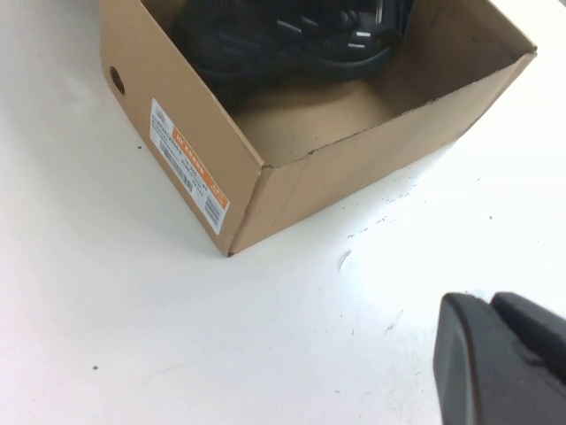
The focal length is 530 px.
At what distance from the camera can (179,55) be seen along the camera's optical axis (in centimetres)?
36.1

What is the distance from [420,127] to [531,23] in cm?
41.6

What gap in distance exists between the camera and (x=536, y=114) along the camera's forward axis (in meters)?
0.636

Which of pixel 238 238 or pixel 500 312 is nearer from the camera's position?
pixel 500 312

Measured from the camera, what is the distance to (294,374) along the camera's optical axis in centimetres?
40.2

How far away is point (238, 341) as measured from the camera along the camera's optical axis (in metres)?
0.404

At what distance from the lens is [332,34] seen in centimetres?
49.3

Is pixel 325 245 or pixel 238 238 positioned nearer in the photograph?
pixel 238 238

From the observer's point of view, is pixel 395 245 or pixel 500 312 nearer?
pixel 500 312

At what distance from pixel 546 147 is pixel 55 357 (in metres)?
0.544

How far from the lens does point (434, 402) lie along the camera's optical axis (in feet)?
1.376

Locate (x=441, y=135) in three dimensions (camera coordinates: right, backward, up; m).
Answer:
(0.154, -0.515, 0.085)

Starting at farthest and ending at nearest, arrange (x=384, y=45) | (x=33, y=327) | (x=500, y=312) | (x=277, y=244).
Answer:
(x=384, y=45), (x=277, y=244), (x=33, y=327), (x=500, y=312)

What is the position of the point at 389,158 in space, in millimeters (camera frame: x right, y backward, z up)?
(96, -473, 58)

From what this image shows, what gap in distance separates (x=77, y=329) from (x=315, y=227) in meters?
0.210

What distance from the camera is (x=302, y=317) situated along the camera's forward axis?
428mm

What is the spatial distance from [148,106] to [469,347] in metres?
0.389

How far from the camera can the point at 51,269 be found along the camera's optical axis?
39.6cm

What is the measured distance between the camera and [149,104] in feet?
1.417

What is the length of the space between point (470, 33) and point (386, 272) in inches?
10.14

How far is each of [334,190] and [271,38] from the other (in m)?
0.143

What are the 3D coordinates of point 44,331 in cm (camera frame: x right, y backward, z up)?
(-16.2, -37.3, -7.4)

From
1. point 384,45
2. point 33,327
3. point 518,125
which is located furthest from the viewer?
point 518,125
